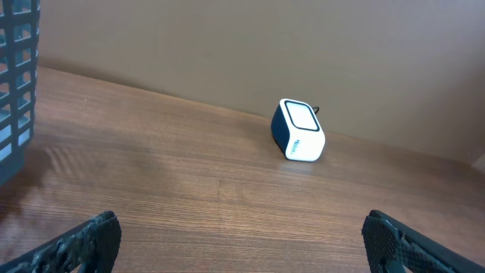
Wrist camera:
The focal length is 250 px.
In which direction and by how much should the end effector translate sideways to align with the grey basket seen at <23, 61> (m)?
Left: 0.203 m
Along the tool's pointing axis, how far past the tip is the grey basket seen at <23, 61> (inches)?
6.4 in
